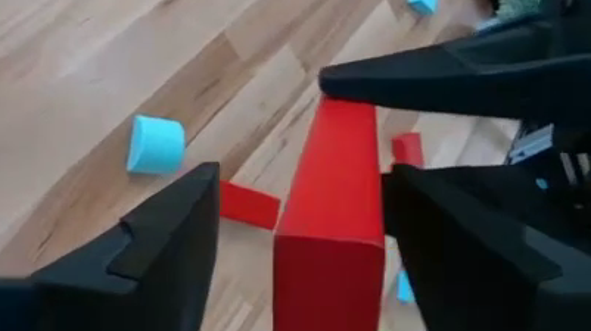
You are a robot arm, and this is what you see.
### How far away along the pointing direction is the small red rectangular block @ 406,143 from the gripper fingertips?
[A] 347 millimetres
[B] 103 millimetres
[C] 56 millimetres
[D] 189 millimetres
A

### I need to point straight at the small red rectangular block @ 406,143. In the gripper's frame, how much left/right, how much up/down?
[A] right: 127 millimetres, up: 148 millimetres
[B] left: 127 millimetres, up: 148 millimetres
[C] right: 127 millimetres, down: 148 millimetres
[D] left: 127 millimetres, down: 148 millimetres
C

